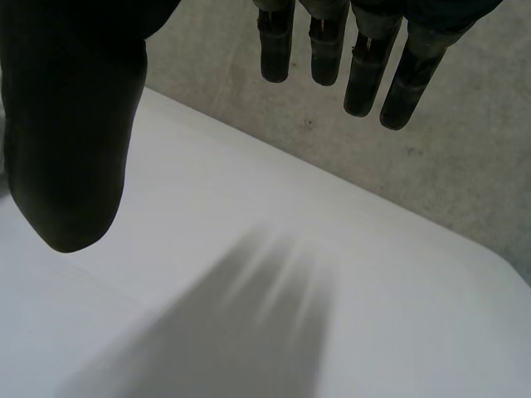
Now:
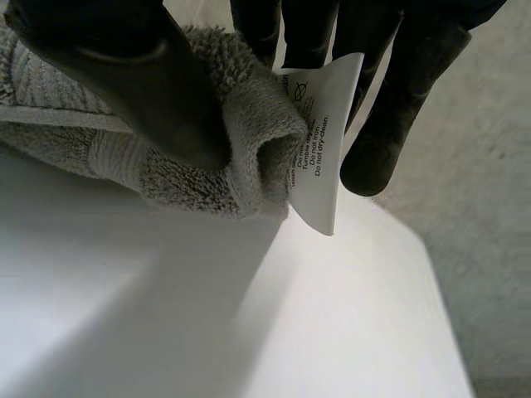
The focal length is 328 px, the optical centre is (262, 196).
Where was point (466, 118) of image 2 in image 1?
[524, 120]
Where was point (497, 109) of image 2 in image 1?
out of view
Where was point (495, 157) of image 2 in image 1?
out of view
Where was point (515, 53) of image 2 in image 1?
out of view
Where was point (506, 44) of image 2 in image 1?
out of view
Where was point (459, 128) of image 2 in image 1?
[518, 132]
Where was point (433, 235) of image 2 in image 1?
[514, 250]
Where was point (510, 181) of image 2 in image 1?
out of view
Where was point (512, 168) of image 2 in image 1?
out of view
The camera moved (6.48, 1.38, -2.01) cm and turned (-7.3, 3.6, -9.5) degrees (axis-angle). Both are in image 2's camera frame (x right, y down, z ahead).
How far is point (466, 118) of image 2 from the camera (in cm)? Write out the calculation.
Same point in image 1: (524, 120)
Lens distortion: small
Corrected for the turn = (524, 120) rotated by (7.3, -3.6, 9.5) degrees = (511, 122)
Parallax in x = 511 - 466 = 45 px
Pixels from centre = 511 - 262 = 249 px
Depth = (focal length * move right - pixels from centre * move ahead) / parallax = (328 * 6.48 - 249 * (-2.01)) / 45 = (2125.44 - (-500.49)) / 45 = 2625.93 / 45 = 58.4 cm
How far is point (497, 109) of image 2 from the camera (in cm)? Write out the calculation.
Same point in image 1: out of view, so can't triangulate
Depth: about 55.9 cm
